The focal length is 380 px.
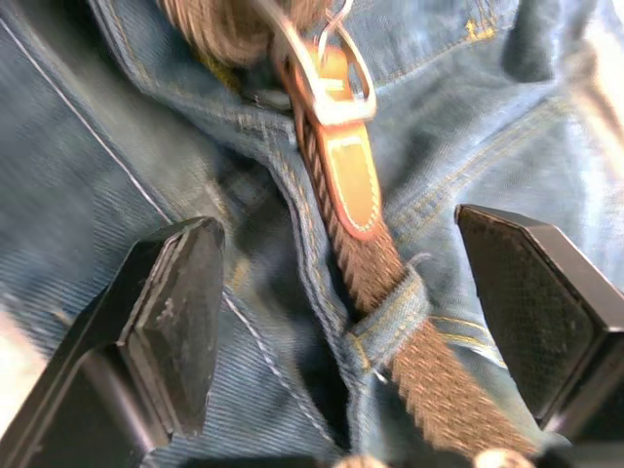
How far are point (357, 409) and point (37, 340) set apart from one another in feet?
0.258

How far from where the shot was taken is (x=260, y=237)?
0.116 meters

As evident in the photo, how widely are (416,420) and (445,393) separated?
1.1cm

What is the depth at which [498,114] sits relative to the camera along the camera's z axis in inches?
7.31

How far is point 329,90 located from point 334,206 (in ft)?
0.109

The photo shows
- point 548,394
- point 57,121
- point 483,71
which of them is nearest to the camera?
point 548,394

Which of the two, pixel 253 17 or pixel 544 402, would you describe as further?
pixel 253 17

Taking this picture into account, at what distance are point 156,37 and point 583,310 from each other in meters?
0.118

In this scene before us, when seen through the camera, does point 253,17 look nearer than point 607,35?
Yes

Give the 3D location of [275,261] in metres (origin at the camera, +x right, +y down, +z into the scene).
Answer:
(-0.011, 0.010, 0.113)

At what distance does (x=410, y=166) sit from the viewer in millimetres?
155

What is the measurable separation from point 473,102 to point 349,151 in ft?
0.333

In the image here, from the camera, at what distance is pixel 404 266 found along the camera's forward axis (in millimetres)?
116

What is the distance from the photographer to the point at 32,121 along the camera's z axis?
95 mm

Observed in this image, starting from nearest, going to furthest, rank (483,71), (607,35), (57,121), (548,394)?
1. (548,394)
2. (57,121)
3. (483,71)
4. (607,35)

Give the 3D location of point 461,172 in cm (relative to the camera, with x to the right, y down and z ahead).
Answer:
(6.5, -2.5, 16.6)

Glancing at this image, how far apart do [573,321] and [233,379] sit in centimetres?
7.8

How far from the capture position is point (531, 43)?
0.717 ft

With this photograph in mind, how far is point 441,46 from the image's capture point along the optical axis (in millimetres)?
184

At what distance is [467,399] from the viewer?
0.102m

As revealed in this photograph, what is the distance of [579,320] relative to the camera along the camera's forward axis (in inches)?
2.40

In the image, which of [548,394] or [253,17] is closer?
[548,394]

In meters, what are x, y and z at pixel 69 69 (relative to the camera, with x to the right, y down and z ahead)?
(-0.065, -0.042, 0.101)
